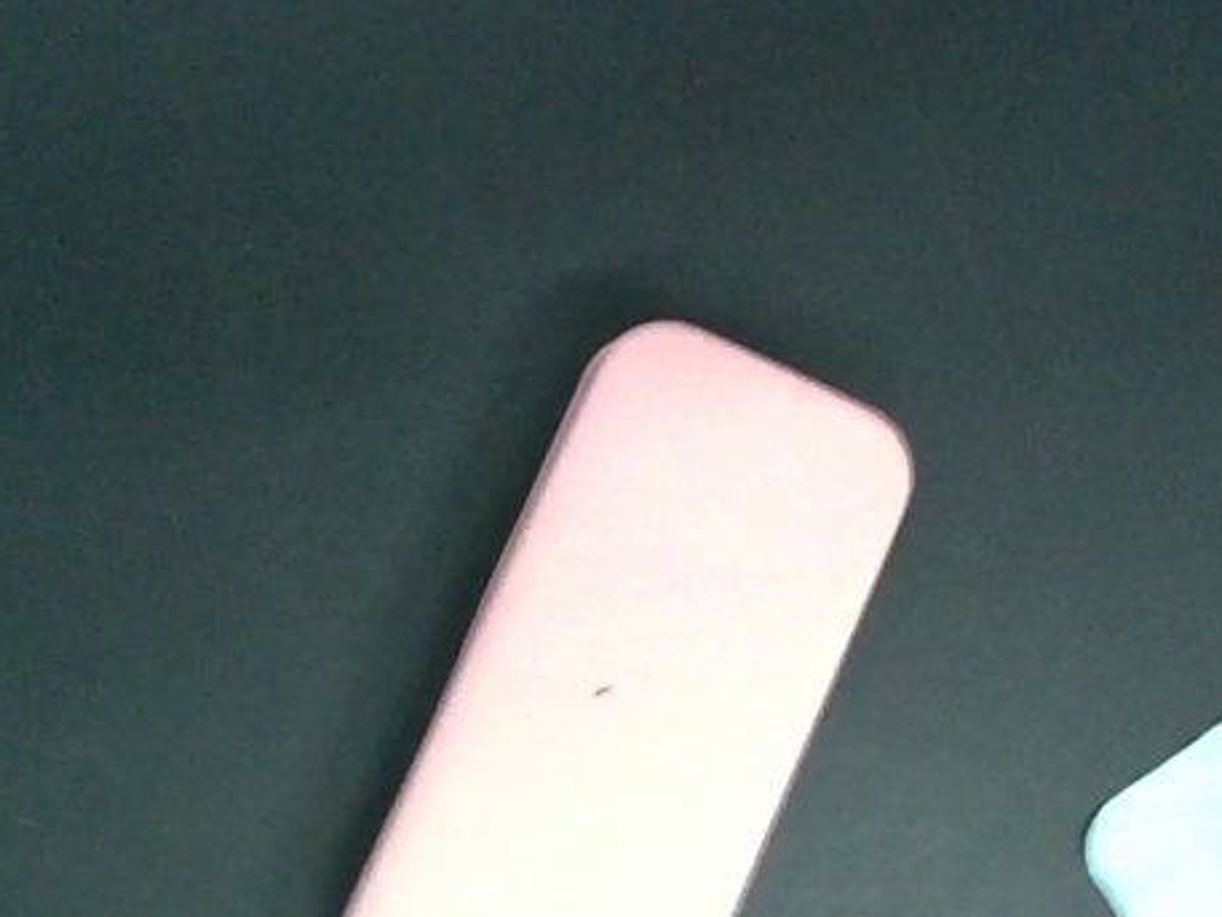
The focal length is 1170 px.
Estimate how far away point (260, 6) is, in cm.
25.1
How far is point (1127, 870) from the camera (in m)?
0.270
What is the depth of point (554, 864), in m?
0.222
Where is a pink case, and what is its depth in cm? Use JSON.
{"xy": [576, 832], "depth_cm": 22.3}
